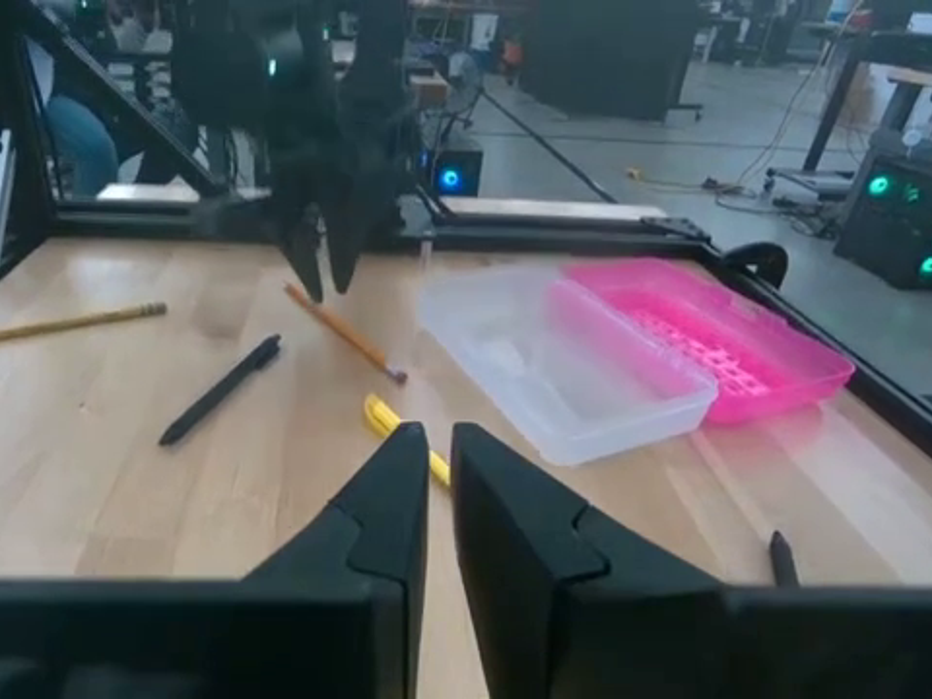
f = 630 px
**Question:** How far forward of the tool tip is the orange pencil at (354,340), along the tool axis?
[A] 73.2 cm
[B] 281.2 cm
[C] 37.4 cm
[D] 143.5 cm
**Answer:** [C]

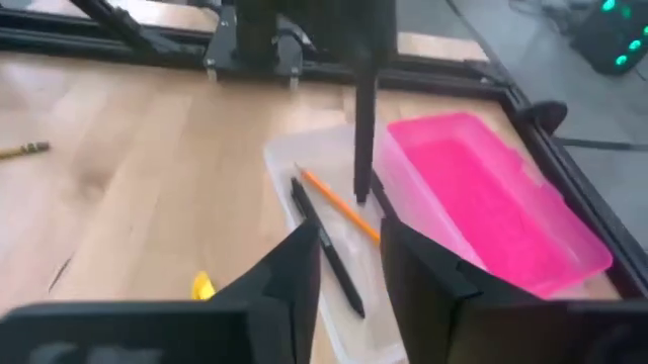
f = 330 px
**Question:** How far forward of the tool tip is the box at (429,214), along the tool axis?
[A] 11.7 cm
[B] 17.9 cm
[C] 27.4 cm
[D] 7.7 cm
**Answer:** [B]

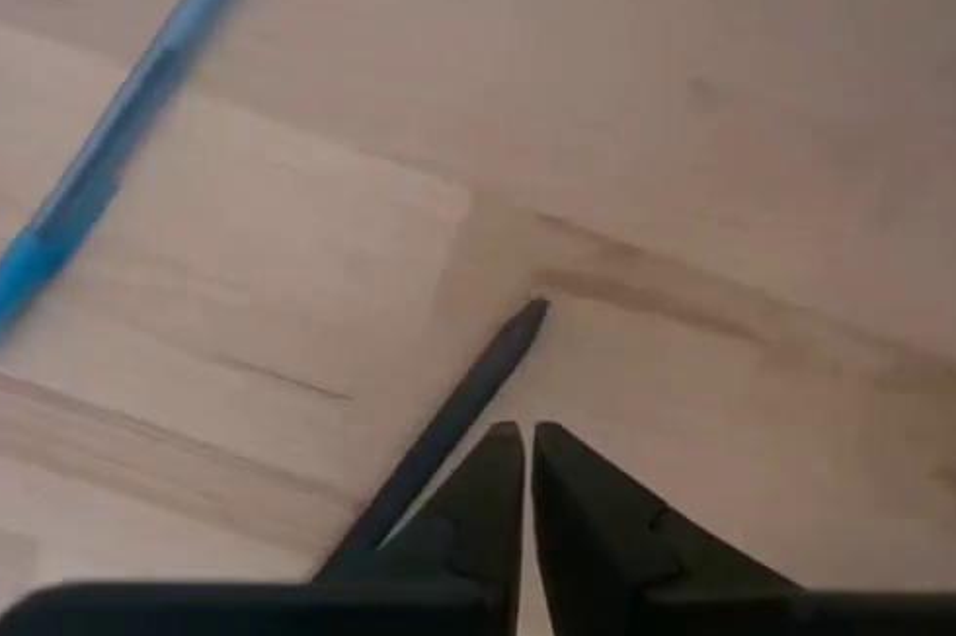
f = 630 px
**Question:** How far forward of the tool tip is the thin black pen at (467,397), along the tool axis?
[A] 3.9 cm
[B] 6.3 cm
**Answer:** [B]

